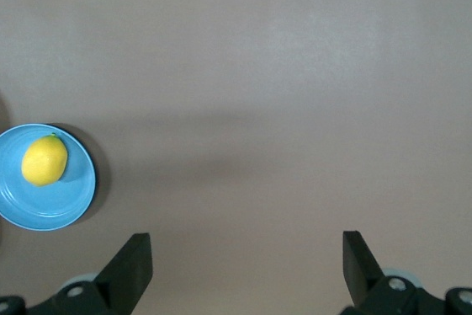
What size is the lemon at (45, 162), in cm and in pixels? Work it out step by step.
Actual span ≈ 7.0 cm
Edges: (29, 146), (60, 176)
Span in pixels = √((60 − 29)² + (176 − 146)²) = 43 px
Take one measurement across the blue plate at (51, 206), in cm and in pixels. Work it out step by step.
Actual span ≈ 19.6 cm
Edges: (47, 125), (47, 230)
Span in pixels = 230 − 125 = 105 px
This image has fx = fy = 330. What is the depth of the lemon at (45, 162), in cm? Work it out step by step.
Depth = focal length × actual span / span in pixels = 330 × 7.0 / 43 = 53.7 cm
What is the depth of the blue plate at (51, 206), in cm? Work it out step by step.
Depth = focal length × actual span / span in pixels = 330 × 19.6 / 105 = 61.6 cm
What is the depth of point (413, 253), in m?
0.642
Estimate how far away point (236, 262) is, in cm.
63.5
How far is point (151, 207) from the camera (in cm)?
61.8
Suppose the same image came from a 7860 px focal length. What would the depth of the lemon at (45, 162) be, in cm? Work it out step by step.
Depth = focal length × actual span / span in pixels = 7860 × 7.0 / 43 = 1279.5 cm
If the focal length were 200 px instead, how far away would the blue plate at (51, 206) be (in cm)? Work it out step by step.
Depth = focal length × actual span / span in pixels = 200 × 19.6 / 105 = 37.3 cm
